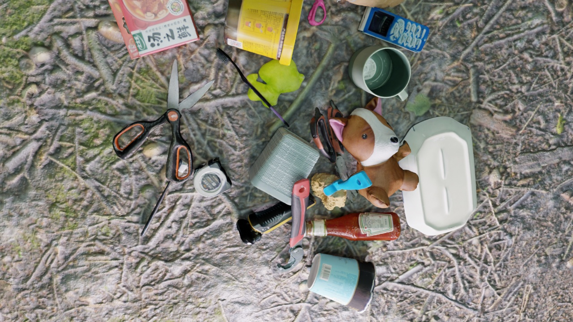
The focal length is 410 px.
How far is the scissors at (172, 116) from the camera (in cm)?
74.6
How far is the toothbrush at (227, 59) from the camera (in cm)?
72.9
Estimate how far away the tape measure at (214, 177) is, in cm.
78.7
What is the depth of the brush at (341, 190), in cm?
72.0
